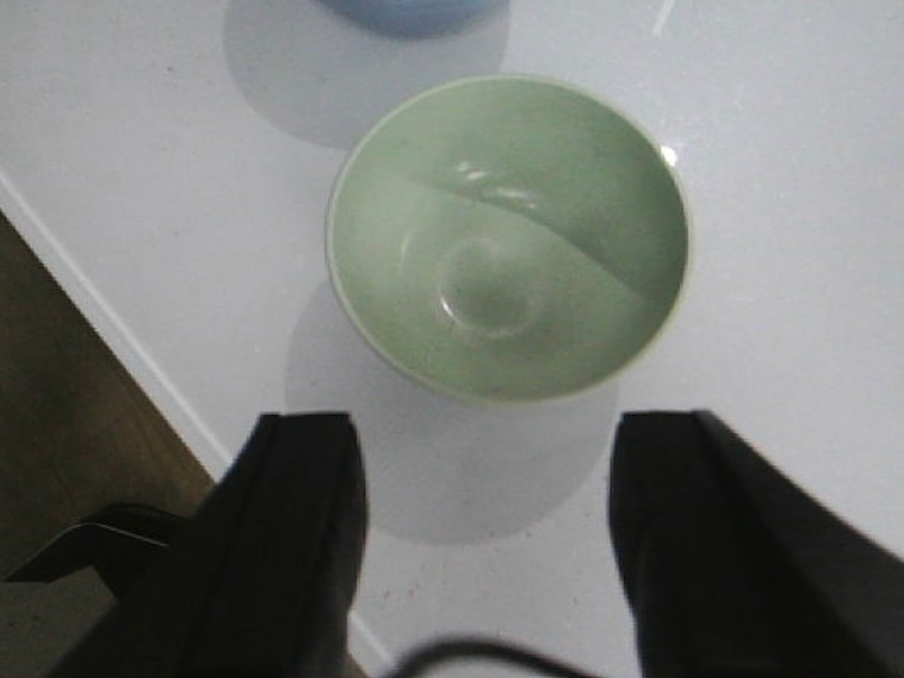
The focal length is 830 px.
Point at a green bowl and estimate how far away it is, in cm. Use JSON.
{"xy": [508, 223], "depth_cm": 36.7}
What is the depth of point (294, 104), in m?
0.390
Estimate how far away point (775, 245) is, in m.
0.370
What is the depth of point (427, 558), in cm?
31.7
